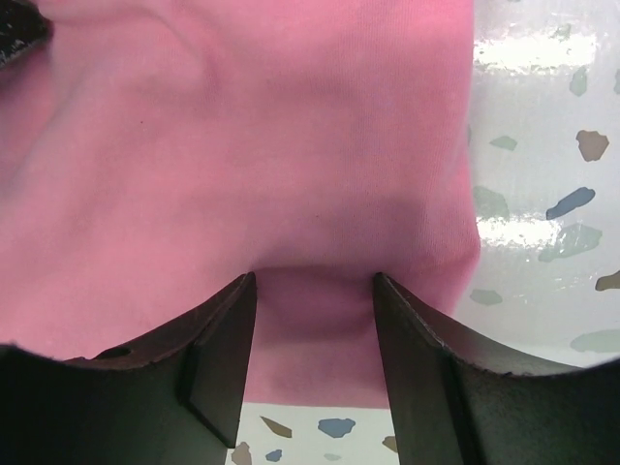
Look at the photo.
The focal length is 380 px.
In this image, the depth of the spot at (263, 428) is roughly 194mm.
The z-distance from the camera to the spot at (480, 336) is 87mm.
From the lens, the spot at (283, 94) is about 126mm away.
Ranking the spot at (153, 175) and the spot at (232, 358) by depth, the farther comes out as the spot at (153, 175).
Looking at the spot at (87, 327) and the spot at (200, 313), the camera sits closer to the spot at (200, 313).
